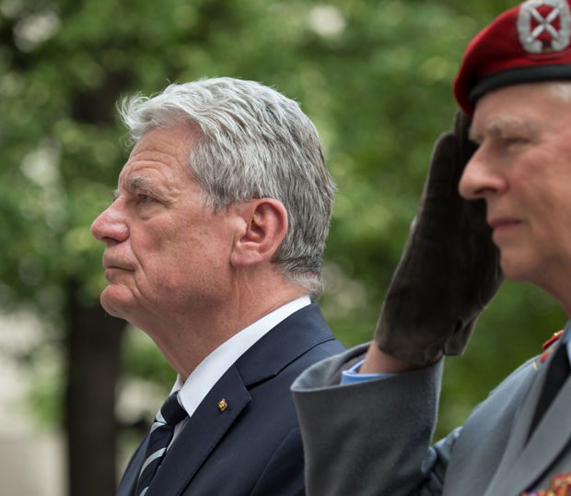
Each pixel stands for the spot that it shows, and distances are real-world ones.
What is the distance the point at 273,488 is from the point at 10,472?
66.2 feet

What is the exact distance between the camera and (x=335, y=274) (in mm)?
16328

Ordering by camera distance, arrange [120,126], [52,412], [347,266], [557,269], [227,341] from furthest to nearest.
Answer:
[52,412] → [347,266] → [120,126] → [227,341] → [557,269]

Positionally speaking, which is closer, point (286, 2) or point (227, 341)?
point (227, 341)

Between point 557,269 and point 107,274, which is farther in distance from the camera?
point 107,274

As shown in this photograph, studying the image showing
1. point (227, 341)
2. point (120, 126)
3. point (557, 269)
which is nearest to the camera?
point (557, 269)

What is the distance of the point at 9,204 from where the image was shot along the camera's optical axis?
11.6m

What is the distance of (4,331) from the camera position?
1700cm

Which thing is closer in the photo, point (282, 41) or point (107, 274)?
point (107, 274)

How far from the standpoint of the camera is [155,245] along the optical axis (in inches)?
185

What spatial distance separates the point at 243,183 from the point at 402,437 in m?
1.82

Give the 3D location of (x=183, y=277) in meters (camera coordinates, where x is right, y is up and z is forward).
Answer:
(-0.31, -0.09, 4.63)

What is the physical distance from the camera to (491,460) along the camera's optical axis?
2877mm

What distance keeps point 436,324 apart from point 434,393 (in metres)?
0.22

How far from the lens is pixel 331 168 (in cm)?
1312

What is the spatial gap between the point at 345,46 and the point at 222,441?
35.5 feet

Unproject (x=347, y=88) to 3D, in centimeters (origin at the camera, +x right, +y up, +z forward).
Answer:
(60, 153, 1453)

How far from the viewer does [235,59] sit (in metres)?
12.8

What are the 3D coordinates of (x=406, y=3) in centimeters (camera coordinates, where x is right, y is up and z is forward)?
(118, 237, 1468)

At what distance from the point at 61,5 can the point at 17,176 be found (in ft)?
4.89

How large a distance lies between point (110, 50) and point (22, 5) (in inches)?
49.8

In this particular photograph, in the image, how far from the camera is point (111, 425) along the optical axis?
1533 centimetres

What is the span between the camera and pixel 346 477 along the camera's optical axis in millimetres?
3090
